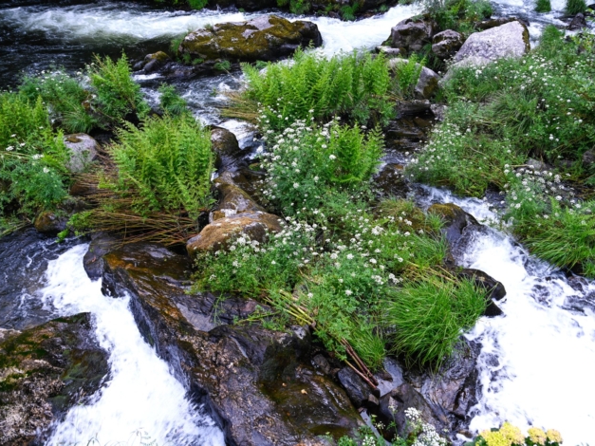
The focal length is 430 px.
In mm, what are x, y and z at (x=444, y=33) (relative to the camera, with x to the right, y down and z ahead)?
(4370, -5622, 12543)

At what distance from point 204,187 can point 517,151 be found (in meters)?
5.93

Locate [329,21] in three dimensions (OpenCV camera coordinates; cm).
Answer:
(128, -796, 1680)

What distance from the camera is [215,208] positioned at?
22.2 ft

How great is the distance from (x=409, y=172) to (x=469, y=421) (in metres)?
4.62

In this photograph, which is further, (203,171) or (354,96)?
(354,96)

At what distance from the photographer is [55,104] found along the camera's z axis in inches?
378

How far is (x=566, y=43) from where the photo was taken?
1082 cm

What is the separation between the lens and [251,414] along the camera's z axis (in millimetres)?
4064

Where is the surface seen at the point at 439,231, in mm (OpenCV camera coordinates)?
(2190, 124, 6498)

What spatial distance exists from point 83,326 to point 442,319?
444cm

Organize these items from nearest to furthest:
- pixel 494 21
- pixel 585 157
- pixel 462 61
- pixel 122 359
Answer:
pixel 122 359 → pixel 585 157 → pixel 462 61 → pixel 494 21

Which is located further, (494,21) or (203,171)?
(494,21)

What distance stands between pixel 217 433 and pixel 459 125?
292 inches

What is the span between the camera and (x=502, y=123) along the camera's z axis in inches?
336

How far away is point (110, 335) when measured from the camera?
17.7ft

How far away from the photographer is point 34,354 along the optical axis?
4.87 meters

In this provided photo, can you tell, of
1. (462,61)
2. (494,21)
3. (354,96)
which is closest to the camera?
(354,96)

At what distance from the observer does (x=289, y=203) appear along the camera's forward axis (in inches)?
259

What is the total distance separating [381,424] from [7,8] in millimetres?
22832

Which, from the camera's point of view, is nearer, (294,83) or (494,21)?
(294,83)

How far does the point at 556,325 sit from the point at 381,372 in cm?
247

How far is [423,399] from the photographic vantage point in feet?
14.7
